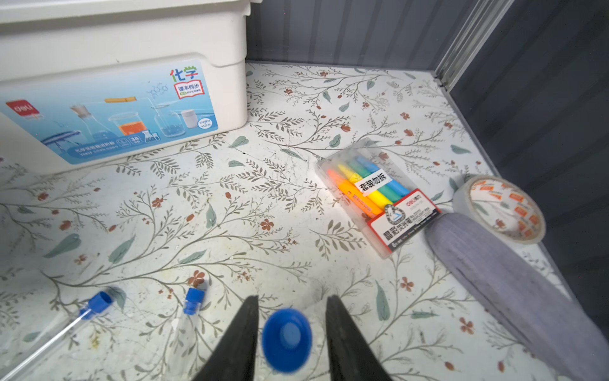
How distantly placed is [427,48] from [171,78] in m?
0.52

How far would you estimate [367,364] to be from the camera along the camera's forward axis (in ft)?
0.20

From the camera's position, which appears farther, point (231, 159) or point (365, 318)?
point (231, 159)

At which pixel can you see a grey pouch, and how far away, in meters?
(500, 274), 0.205 meters

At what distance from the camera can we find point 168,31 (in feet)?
0.64

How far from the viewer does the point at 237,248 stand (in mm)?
241

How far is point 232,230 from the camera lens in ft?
0.82

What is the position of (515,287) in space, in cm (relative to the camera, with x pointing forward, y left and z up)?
(19.9, -20.8, -8.9)

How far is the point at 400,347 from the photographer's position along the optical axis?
20.2 cm

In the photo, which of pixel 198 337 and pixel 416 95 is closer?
pixel 198 337

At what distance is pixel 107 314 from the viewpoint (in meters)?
0.20

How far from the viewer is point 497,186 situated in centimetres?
28.8

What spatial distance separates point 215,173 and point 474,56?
0.55 m

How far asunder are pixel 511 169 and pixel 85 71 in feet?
1.94

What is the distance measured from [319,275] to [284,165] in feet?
0.48

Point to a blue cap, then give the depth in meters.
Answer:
(286, 340), 0.076 meters

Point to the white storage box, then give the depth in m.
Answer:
(132,49), 0.194 m

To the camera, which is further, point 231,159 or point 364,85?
point 364,85

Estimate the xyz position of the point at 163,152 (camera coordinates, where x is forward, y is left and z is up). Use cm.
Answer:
(30.4, 18.4, 4.3)

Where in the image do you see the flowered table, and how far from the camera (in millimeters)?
(297, 214), 267 millimeters

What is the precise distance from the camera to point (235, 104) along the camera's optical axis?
0.957ft

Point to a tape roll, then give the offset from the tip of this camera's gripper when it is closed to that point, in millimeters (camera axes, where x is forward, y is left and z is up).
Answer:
[504,208], offset (196, -290, 21)
